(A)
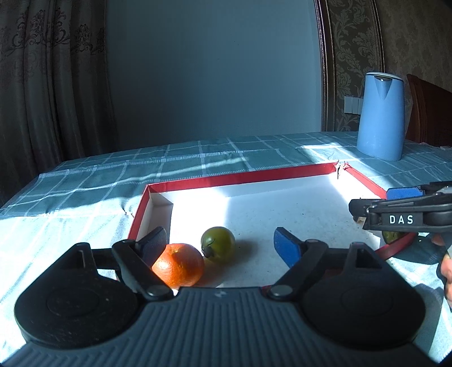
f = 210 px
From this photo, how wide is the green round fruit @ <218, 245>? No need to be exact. 32 mm
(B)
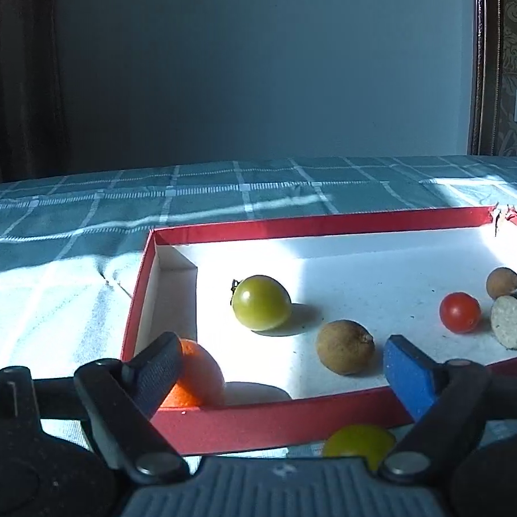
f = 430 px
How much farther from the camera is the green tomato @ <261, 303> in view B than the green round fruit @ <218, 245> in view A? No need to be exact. 58 mm
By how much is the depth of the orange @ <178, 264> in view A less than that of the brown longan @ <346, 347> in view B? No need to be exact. 57 mm
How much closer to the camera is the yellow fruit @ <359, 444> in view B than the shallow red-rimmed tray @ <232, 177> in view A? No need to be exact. 164 mm
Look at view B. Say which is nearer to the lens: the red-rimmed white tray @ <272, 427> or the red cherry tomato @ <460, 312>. The red-rimmed white tray
